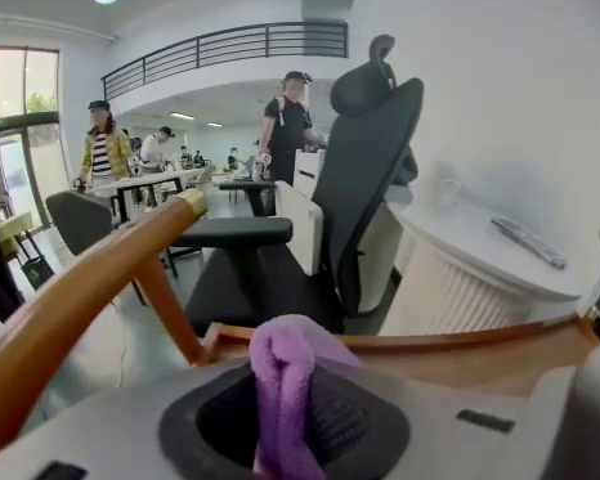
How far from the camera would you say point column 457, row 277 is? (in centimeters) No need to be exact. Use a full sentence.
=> The depth of point column 457, row 277 is 27 centimeters.
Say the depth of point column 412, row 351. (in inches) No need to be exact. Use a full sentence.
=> Point column 412, row 351 sits 6 inches from the camera.
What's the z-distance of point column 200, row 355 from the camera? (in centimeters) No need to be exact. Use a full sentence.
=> The distance from the camera to point column 200, row 355 is 14 centimeters.
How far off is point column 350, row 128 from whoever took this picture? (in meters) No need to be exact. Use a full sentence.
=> Point column 350, row 128 appears at a camera distance of 0.56 meters.
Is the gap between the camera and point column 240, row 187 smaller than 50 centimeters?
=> no
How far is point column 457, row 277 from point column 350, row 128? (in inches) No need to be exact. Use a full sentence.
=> Taking depth into account, point column 457, row 277 and point column 350, row 128 are 20 inches apart.
